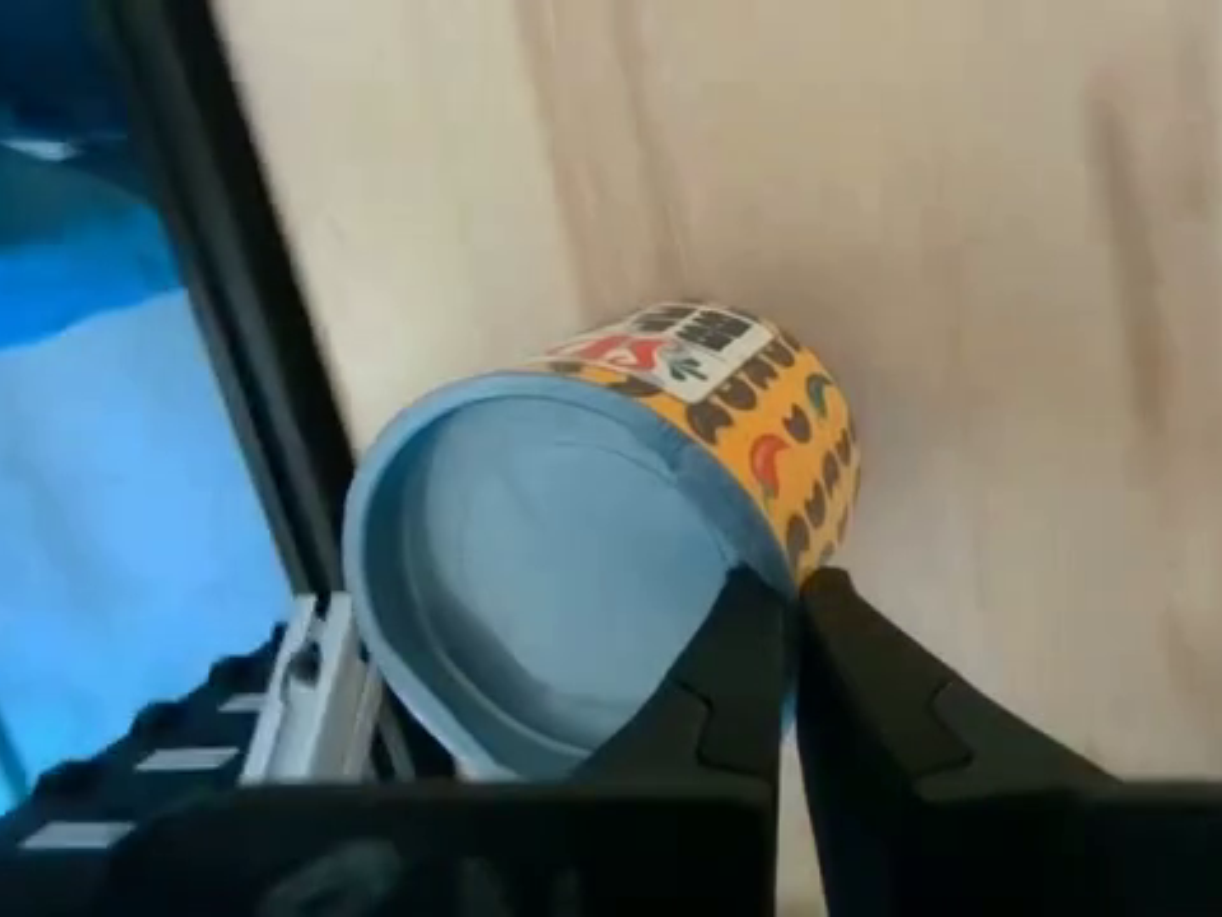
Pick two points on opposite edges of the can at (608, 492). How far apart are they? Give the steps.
Physical size ≈ 8.0 cm
Endpoints: (382, 673), (798, 341)
Size in pixels = √((798 - 382)² + (673 - 341)²) = 532 px
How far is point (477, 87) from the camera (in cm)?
16.3
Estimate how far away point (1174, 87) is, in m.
0.132
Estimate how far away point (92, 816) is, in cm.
30.4
